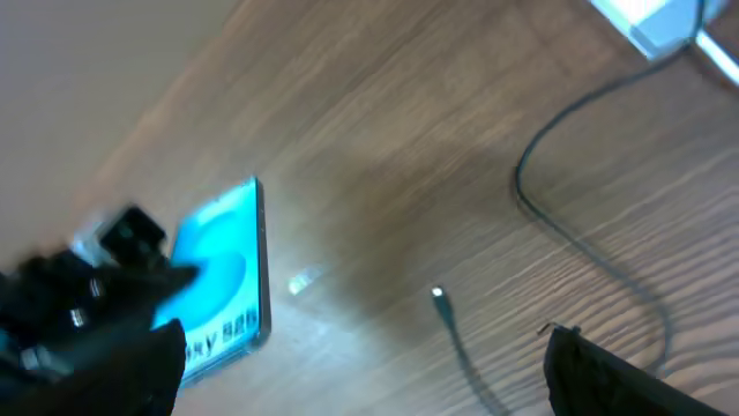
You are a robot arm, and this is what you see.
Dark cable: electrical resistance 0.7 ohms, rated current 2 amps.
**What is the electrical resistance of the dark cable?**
0.7 ohms

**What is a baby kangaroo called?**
A joey

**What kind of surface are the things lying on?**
A brown wood-grain surface

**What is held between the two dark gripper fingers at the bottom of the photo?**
Nothing, as far as can be seen

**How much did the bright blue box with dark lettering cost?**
I can't tell its price from the photo.

**Please find the distance between the spot at <225, 272> and the gripper's fingertips. (Unit: mm) Answer in a sentence.**
Distance from the claw tips to the spot at <225, 272> is estimated at 136 mm.

